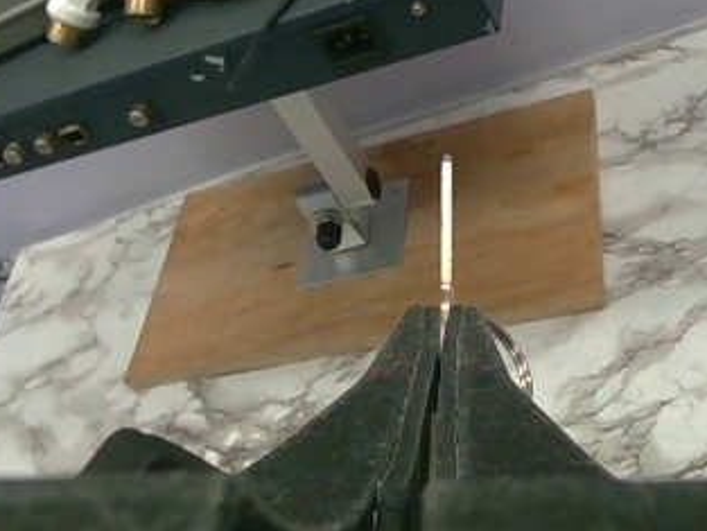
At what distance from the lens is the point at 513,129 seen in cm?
77.7

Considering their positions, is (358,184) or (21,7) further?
(358,184)

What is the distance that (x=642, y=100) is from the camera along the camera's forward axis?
735 mm

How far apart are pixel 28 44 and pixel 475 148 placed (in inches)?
14.94

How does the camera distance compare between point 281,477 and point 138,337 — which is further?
point 138,337

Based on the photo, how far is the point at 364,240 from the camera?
2.513 ft

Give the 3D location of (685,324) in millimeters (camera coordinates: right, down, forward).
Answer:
(232, 42, 598)

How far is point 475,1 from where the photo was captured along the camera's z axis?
40.3 centimetres

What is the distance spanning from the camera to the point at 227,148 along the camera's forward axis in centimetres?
93.9

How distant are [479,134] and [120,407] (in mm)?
405

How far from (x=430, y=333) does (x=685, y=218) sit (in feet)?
1.87

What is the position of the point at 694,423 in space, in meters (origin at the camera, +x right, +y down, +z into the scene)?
(0.220, 0.103, 0.555)

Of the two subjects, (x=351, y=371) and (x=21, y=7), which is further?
(x=351, y=371)

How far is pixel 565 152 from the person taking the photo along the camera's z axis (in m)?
0.73

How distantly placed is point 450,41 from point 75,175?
2.157ft

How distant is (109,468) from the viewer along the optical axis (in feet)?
1.79

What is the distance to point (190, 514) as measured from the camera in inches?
1.42

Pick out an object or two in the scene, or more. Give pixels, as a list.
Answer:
- key (446, 209)
